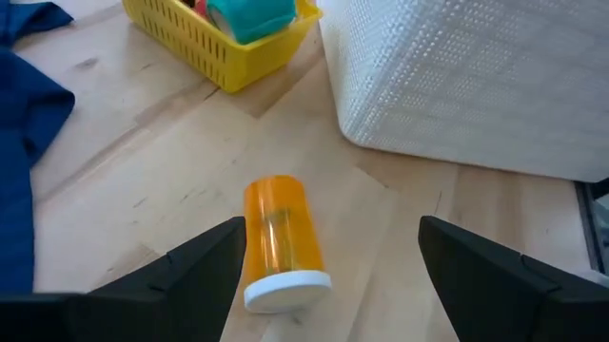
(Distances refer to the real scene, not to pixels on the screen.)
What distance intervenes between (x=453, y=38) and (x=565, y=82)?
0.105 meters

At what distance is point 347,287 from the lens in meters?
0.195

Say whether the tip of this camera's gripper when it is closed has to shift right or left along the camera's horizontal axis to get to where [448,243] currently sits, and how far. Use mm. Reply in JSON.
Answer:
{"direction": "right", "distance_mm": 31}

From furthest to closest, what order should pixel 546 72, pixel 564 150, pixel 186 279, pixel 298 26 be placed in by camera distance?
pixel 564 150 → pixel 298 26 → pixel 546 72 → pixel 186 279

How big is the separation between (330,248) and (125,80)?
0.201m

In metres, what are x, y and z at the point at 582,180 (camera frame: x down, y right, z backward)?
(0.007, 0.315, -0.347)

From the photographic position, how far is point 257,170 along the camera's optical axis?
22.6 centimetres

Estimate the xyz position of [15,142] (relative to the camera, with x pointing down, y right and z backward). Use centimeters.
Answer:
(-1.8, -16.5, -17.3)

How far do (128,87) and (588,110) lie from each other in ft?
1.188

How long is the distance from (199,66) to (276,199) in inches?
6.02

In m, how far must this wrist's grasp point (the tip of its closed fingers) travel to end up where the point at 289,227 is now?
0.058

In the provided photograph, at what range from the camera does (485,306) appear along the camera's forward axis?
0.074 m

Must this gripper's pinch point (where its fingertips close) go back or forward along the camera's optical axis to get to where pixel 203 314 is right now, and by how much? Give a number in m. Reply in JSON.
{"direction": "back", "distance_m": 0.037}

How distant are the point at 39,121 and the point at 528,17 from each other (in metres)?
0.294

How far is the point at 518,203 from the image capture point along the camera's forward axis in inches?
11.63

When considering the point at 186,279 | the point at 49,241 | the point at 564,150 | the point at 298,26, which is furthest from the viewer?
the point at 564,150

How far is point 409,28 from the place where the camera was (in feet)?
0.590

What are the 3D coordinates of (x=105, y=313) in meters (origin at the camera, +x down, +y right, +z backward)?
(0.019, -0.028, -0.042)

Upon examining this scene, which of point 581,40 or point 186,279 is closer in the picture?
point 186,279

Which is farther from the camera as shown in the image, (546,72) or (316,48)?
(316,48)

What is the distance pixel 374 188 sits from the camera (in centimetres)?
25.0

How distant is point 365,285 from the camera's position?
199 mm

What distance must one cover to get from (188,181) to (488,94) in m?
0.219

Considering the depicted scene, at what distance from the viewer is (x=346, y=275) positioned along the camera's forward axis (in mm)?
199

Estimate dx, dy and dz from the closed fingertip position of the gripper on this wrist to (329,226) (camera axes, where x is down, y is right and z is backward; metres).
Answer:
(0.018, 0.006, -0.107)

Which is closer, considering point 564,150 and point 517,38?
point 517,38

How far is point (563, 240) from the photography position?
285mm
